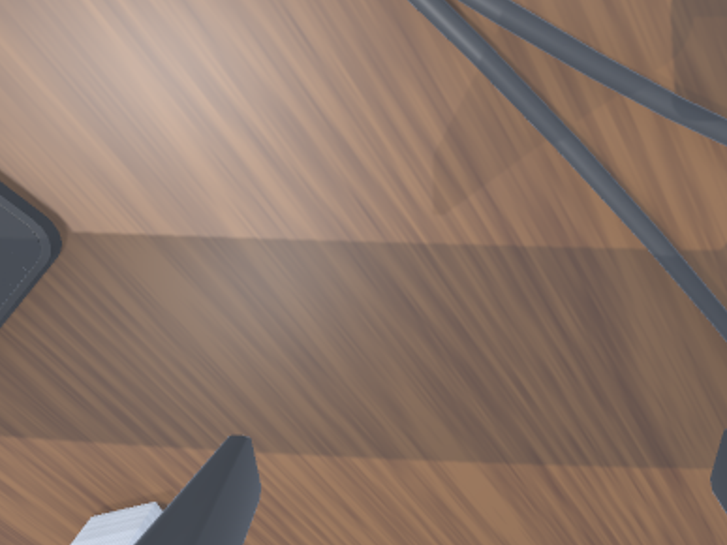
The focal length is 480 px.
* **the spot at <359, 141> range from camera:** 15.3 centimeters
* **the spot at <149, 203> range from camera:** 17.2 centimeters
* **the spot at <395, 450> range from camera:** 20.2 centimeters
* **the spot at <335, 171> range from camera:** 15.8 centimeters
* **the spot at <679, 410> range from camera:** 17.6 centimeters
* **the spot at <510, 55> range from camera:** 13.6 centimeters
